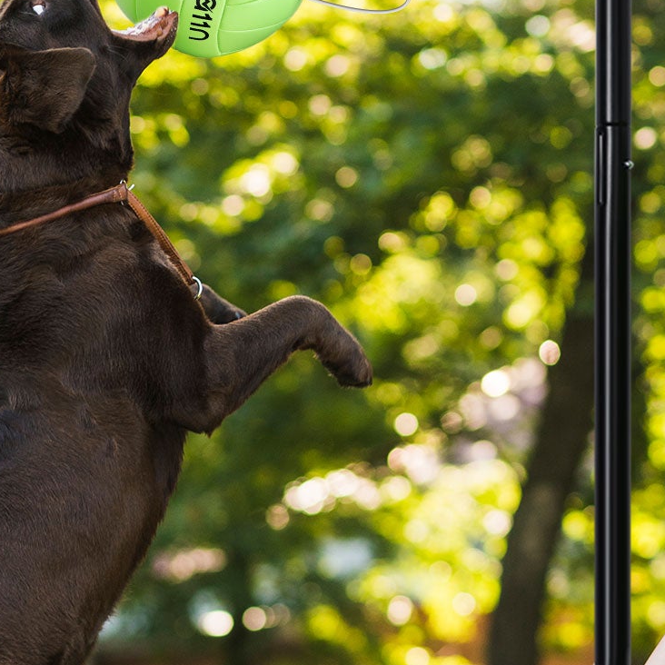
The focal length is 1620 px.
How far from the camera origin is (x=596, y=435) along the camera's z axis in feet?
8.47

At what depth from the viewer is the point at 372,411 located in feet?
39.7

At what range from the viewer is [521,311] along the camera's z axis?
12618 millimetres

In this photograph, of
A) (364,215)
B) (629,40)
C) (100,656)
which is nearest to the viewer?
(629,40)

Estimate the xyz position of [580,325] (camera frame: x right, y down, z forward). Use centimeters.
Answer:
(158, -4, 1031)

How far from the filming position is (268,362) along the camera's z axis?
9.78 feet

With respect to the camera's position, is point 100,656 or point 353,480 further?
point 100,656

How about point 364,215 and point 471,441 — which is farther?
point 471,441

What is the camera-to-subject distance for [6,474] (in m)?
2.70

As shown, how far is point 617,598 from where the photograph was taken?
98.5 inches

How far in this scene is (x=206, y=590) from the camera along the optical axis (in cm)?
1617

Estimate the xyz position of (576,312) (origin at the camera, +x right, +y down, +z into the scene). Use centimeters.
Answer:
(154, -12, 1019)

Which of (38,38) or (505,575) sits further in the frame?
(505,575)

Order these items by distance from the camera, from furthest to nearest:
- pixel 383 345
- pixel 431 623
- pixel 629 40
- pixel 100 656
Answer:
pixel 100 656
pixel 431 623
pixel 383 345
pixel 629 40

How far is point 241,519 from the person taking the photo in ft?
45.6

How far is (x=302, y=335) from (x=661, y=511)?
9.90m

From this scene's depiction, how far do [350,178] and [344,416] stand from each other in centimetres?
224

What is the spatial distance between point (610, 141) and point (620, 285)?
25 centimetres

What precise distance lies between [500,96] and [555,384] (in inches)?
78.6

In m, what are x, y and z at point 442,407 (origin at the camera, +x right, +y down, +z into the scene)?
(0.84, 0.56, 12.30)

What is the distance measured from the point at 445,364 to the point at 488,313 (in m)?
0.62

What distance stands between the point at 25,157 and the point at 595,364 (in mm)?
1086

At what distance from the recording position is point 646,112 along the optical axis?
9.55 meters
